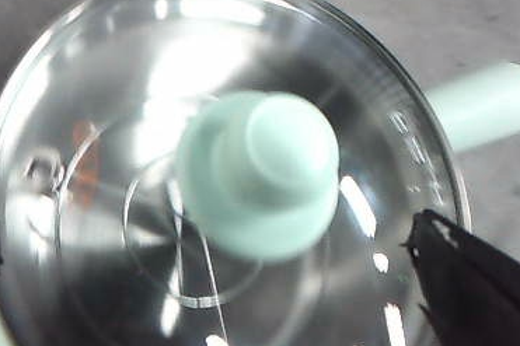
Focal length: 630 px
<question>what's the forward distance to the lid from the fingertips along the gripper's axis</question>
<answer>Roughly 0.047 meters.</answer>
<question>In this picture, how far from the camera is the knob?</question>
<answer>Roughly 0.162 meters.</answer>
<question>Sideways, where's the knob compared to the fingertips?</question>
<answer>0.013 meters right.</answer>
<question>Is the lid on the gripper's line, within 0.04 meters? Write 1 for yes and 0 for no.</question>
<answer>1</answer>
